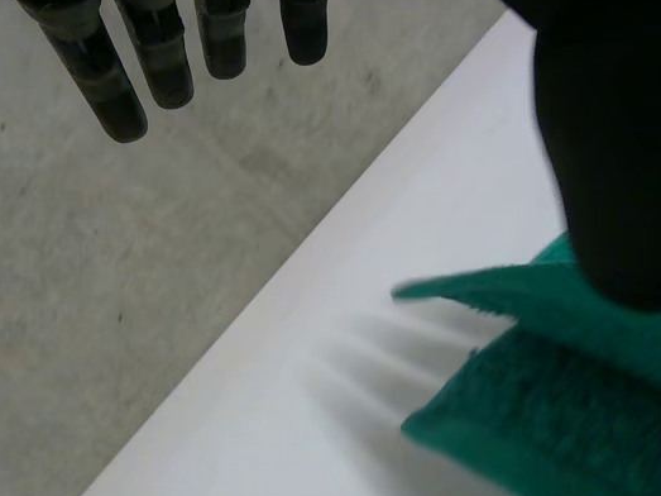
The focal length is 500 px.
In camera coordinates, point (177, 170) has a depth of 22.1 inches.
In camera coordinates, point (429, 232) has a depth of 13.8 inches.
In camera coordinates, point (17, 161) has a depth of 19.8 inches.
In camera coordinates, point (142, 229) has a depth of 21.6 inches.
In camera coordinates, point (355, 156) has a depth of 25.2 inches.
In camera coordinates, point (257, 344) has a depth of 17.9 inches.
